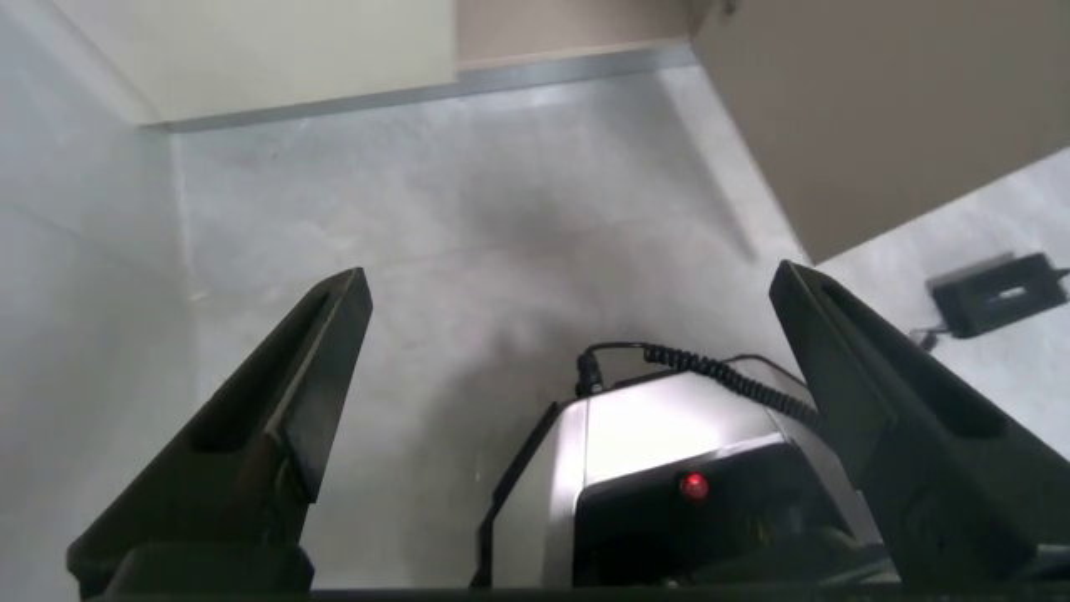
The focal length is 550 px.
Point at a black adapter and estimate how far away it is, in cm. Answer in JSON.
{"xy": [1005, 293], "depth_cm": 89.8}
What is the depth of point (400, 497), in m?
0.745
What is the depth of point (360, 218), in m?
0.846
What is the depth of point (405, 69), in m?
0.737
